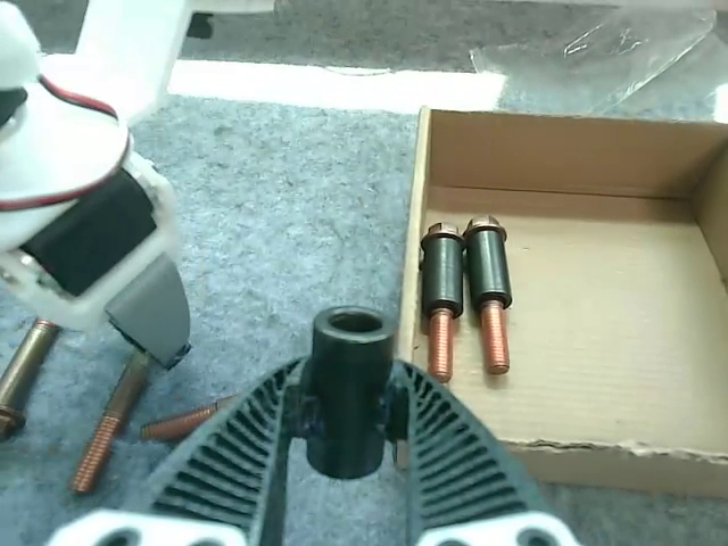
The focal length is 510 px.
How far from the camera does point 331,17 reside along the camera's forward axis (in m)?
0.389

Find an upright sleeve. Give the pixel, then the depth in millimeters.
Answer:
[353, 388], 112 millimeters

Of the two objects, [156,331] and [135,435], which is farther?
[135,435]

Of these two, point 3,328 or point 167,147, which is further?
point 167,147

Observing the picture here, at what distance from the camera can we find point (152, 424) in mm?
195

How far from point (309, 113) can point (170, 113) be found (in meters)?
0.087

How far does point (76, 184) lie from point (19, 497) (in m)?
0.132

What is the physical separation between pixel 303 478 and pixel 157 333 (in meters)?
0.075

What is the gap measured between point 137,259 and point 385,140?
188 millimetres

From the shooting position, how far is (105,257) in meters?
0.138

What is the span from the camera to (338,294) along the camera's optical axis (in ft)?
0.779

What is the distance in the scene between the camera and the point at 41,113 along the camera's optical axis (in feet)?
0.417

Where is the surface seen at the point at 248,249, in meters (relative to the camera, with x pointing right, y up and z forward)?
(-0.064, 0.012, 0.254)

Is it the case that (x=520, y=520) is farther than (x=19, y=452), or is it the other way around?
(x=19, y=452)

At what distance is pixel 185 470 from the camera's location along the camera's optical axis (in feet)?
0.278

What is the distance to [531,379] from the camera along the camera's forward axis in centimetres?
21.1

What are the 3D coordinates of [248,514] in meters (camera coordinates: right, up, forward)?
(-0.019, -0.037, 0.078)

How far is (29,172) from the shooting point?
0.122 meters
